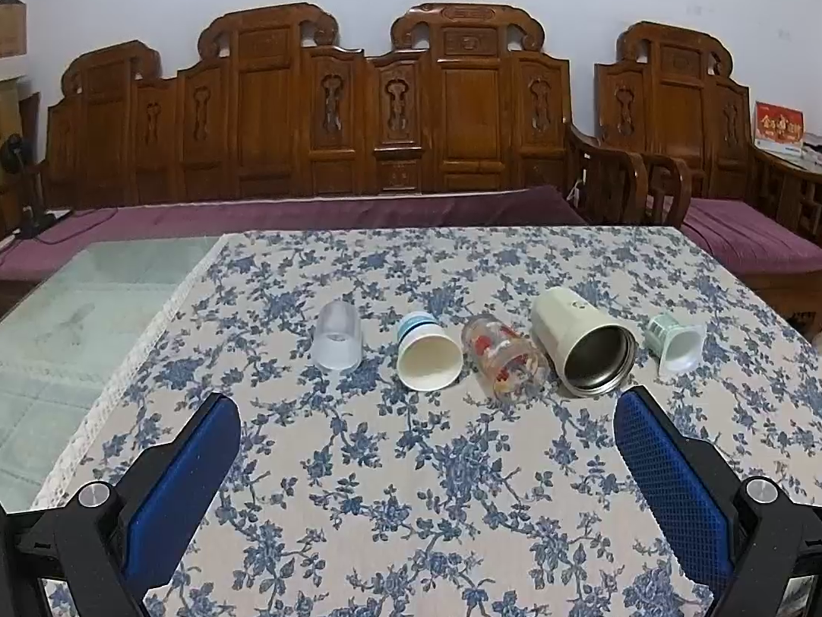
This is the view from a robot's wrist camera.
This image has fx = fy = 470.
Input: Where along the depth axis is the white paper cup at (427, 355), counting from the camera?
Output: About 49.3 cm
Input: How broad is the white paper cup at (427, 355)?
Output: About 7.0 cm
